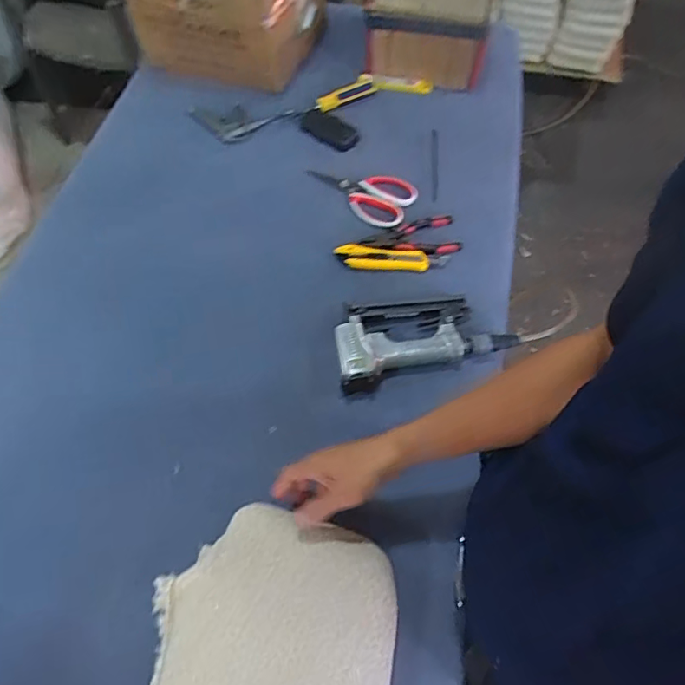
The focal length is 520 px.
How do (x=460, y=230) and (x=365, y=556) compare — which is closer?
(x=365, y=556)

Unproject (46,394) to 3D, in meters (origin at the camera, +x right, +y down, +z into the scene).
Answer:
(-0.435, 0.076, 0.768)

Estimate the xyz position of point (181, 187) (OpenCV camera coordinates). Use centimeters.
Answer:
(-27.8, -26.7, 90.3)

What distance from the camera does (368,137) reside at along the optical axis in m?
0.912

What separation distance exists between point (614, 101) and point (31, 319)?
1929mm

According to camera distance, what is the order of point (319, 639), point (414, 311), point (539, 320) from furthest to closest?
point (539, 320) > point (414, 311) > point (319, 639)

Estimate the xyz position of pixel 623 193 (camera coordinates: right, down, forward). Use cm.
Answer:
(93.5, -49.4, 173.8)

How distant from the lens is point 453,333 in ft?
2.378

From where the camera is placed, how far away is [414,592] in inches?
23.77

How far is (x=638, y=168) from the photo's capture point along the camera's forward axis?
1765 millimetres

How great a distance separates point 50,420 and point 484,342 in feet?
2.093

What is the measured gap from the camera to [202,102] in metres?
0.969

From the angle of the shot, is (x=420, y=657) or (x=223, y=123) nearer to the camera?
(x=420, y=657)

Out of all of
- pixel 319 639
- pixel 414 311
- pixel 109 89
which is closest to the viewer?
pixel 319 639

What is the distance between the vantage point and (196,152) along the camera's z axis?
926 millimetres

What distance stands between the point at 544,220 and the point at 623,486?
1622 mm

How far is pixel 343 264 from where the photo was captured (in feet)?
2.599

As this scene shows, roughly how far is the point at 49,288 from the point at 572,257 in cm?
151.5

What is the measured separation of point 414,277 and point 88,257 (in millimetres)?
513

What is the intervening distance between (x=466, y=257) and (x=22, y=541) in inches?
30.02

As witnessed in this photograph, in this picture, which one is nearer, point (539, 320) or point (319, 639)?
point (319, 639)

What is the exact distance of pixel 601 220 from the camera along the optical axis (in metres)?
1.723

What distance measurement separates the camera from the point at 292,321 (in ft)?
2.536
